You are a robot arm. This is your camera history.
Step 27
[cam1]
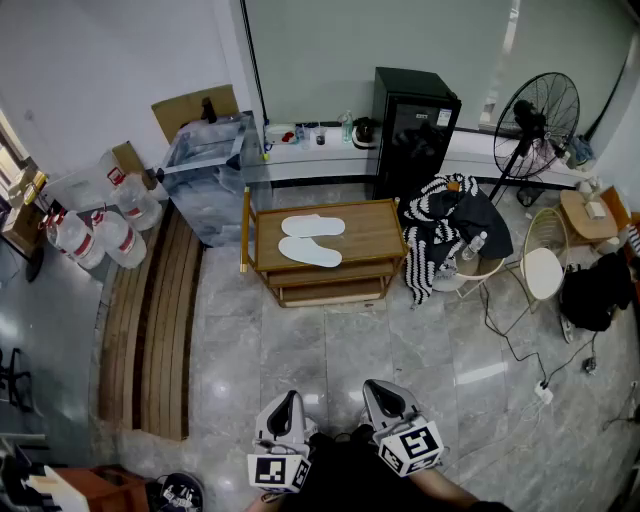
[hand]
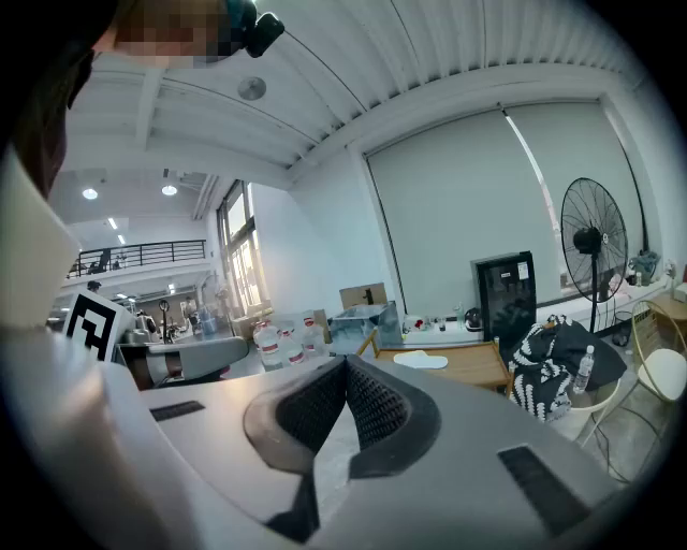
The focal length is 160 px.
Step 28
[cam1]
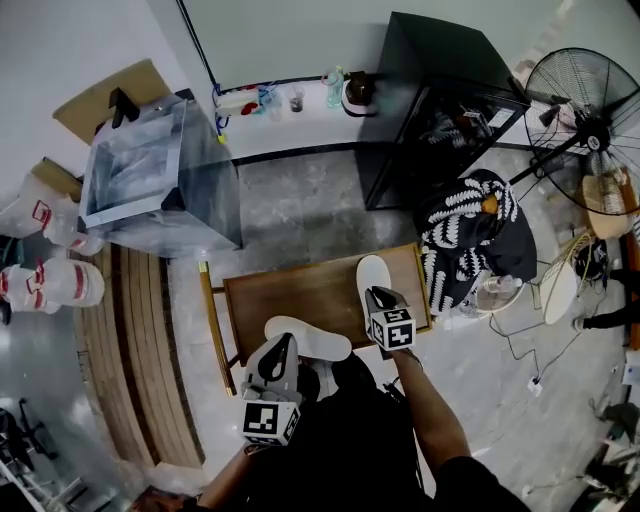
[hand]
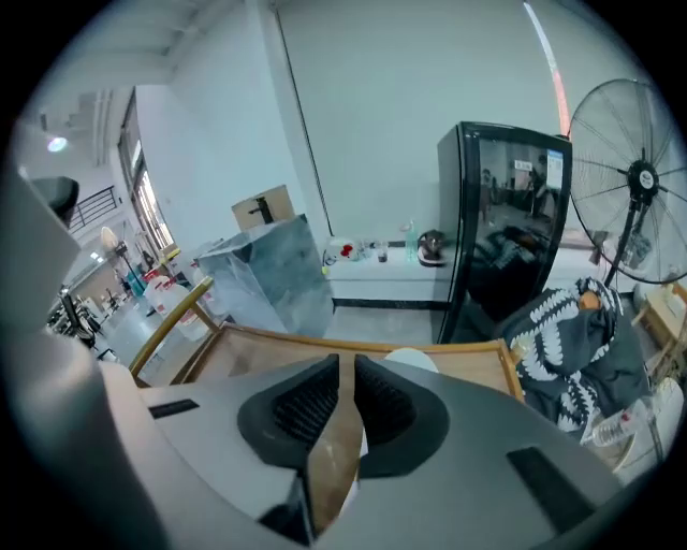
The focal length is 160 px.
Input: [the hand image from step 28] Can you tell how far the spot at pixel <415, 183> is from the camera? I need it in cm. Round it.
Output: Around 87 cm.
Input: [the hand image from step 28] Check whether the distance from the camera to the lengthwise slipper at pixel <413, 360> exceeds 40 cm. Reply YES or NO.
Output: NO.
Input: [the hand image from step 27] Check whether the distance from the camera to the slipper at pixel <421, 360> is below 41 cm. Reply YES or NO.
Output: NO.
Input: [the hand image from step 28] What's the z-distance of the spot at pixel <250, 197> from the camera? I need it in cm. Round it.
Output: I'd say 102 cm.
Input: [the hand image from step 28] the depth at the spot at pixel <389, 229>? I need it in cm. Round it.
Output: It's roughly 110 cm from the lens.
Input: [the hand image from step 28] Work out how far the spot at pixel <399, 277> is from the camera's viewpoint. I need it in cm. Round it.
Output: Roughly 106 cm.
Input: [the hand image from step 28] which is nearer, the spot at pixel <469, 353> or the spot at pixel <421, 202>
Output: The closer one is the spot at pixel <469, 353>.
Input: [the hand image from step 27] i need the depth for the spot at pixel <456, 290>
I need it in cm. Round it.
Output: The spot at pixel <456, 290> sits about 149 cm away.
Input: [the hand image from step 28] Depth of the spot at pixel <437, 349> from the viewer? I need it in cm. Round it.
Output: Around 23 cm.
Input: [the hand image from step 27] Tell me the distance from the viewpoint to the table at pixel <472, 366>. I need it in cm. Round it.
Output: I'd say 56 cm.
